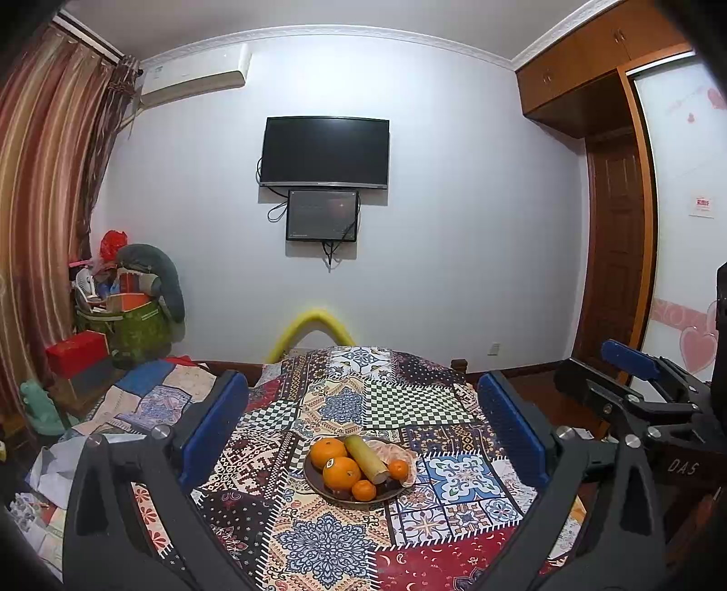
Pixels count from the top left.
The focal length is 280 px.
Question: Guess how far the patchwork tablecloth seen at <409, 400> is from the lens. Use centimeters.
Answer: Looks like 69.9 centimeters.

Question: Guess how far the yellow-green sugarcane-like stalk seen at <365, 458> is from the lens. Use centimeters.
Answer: Looks like 38.6 centimeters.

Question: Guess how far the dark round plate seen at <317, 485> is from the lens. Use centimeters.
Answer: Looks like 37.2 centimeters.

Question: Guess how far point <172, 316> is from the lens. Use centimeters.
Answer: Looks like 146.0 centimeters.

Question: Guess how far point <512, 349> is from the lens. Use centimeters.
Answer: Looks like 191.1 centimeters.

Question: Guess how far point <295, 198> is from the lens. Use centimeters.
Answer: Looks like 146.4 centimeters.

